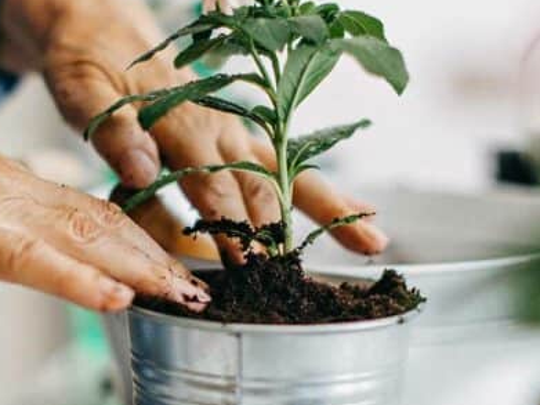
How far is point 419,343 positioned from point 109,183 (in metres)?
0.33

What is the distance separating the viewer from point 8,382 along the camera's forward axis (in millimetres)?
2788

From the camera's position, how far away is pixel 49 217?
718 millimetres

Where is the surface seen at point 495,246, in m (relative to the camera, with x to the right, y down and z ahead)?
(0.17, 0.03, 0.95)

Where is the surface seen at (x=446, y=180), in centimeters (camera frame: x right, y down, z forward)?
(30, -4, 211)

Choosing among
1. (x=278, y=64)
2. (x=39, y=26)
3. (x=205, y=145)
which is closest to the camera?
(x=278, y=64)

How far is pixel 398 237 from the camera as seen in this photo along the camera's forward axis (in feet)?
3.20

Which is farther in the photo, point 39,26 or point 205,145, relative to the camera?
point 39,26

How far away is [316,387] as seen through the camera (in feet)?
2.16

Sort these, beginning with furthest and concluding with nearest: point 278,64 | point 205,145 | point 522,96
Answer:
point 522,96 > point 205,145 > point 278,64

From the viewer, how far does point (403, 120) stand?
2.05 metres

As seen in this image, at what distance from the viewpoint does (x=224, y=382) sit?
2.17 feet

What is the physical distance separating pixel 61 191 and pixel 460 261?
0.28 m

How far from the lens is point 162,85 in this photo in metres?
1.01

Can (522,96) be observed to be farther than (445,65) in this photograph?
No

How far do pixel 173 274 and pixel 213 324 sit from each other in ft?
0.22

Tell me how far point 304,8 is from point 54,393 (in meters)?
0.71

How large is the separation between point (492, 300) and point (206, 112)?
0.27 metres

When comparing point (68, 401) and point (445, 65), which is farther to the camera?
point (445, 65)

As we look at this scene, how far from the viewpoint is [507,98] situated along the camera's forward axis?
1.86 meters

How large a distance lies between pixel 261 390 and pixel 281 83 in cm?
17

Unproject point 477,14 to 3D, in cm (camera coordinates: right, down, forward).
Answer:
(34, -31, 203)

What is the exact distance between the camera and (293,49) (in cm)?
68
